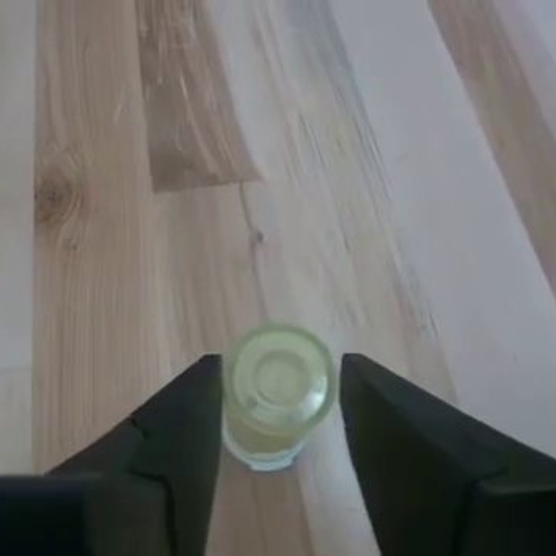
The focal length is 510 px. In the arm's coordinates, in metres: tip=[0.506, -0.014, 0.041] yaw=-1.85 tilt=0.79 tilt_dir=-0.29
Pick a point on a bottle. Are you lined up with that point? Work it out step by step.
Bottle: at (275, 395)
Where the gripper would land if lowered straight down: (283, 371)
Offset right in the picture ≈ -0.002 m
Offset up in the picture ≈ -0.006 m
Picture right, in the arm's axes = (cos(yaw), sin(yaw)) = (cos(-1.85), sin(-1.85)) = (-0.276, -0.961)
Picture up, in the arm's axes = (-sin(yaw), cos(yaw)) = (0.961, -0.276)
Move = offset right * picture right + offset up * picture up = -0.002 * (-0.276, -0.961) + (-0.006) * (0.961, -0.276) = (-0.005, 0.004) m
Target = tip + move = (0.506, -0.014) + (-0.005, 0.004) = (0.501, -0.010) m
Length of the move = sqrt((-0.005)^2 + 0.004^2) = 0.006 m
Lined up (within 0.02 m)? 0.006 < 0.02, so yes
